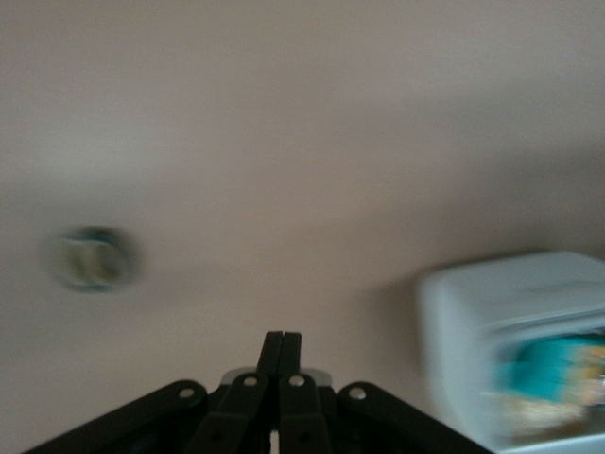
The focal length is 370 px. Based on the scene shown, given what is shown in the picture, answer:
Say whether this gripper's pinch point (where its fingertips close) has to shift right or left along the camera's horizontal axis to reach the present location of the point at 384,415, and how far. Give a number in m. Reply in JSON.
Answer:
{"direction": "right", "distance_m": 0.032}

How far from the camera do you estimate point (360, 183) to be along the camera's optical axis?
31.1 centimetres

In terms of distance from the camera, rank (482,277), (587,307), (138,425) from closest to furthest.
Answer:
(138,425), (587,307), (482,277)

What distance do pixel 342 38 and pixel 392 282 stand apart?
0.687 ft

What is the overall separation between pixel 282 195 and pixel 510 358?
206mm

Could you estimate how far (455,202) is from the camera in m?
0.320

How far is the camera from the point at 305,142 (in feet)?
0.983

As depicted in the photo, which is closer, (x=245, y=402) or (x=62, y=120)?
(x=245, y=402)

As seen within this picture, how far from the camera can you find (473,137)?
306mm

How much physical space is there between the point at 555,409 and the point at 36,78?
0.457 meters

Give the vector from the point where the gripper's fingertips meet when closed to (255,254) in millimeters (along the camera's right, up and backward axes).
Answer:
(-33, 41, -158)

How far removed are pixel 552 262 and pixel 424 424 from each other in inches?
10.96

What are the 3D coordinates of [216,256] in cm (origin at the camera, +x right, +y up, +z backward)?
(-7.8, -2.3, -32.1)

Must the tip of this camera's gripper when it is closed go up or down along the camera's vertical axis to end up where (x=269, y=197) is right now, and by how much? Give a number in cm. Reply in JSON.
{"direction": "up", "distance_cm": 9.1}

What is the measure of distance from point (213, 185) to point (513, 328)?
0.243m

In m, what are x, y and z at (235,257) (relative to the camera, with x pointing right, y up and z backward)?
(-0.061, -0.023, -0.322)

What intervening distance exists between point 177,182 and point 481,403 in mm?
283

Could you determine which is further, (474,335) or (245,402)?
(474,335)

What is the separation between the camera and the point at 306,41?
28.0 cm

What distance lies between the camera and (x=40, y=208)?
302 mm

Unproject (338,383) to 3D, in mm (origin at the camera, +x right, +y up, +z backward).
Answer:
(33, -151, -361)

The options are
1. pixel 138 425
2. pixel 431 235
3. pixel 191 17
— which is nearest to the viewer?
pixel 138 425

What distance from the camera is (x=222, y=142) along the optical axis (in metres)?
0.296

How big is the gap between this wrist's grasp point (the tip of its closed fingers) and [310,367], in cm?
20.3

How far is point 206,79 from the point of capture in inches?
11.15

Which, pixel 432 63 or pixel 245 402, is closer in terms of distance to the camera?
pixel 245 402

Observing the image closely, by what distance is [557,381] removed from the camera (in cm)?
24.0
